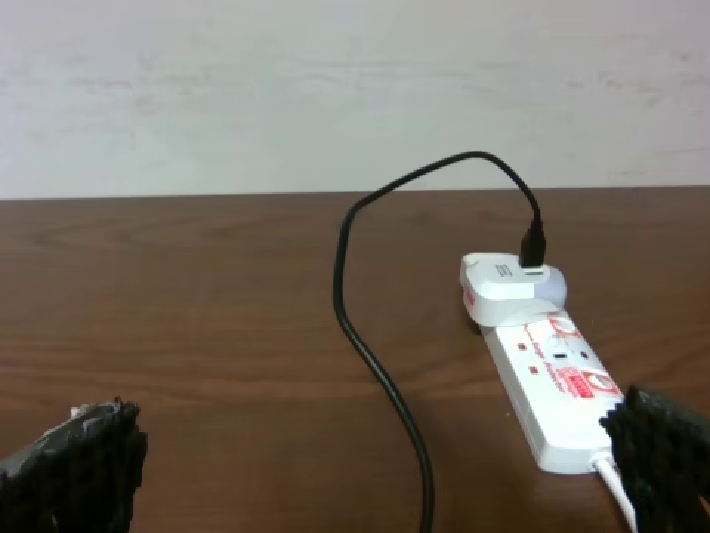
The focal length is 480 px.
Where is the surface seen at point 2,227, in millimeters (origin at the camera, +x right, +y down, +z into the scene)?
(-402, -45, 548)

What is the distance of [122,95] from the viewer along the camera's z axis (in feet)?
1.801

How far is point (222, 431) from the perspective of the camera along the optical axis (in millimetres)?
300

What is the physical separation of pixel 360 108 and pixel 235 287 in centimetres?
27.1

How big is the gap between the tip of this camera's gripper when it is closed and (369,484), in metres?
0.192

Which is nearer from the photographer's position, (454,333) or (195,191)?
(454,333)

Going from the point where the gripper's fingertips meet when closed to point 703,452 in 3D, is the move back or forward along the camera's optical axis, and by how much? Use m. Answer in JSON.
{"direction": "back", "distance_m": 0.026}

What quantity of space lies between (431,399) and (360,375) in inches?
2.06

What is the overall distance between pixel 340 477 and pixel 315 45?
45.0cm

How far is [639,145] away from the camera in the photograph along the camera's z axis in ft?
1.972

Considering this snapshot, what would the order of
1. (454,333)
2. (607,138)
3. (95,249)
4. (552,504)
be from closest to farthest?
(552,504) < (454,333) < (95,249) < (607,138)

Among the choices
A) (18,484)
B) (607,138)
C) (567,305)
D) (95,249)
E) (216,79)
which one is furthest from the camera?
(607,138)

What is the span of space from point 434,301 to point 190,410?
21.1cm

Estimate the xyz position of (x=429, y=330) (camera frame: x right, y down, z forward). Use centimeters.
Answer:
(5.9, 5.1, 37.9)

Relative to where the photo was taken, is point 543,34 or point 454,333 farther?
point 543,34

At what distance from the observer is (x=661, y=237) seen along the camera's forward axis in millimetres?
502

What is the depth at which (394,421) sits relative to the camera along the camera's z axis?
30.3cm

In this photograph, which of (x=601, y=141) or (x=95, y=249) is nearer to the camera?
(x=95, y=249)

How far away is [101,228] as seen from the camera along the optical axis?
0.540 meters

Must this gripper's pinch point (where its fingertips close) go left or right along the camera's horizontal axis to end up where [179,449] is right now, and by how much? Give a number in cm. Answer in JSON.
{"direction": "left", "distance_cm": 10.6}

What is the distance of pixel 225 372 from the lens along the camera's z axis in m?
0.343

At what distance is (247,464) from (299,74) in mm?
428

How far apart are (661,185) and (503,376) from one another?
0.463 metres

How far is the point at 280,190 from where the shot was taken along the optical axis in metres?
0.619

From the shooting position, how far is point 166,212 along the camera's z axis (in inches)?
22.70

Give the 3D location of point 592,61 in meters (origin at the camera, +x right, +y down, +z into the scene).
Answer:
(0.276, -0.238, 0.548)

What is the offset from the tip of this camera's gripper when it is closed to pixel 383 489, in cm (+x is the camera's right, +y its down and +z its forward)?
(1.5, 8.8, 16.9)
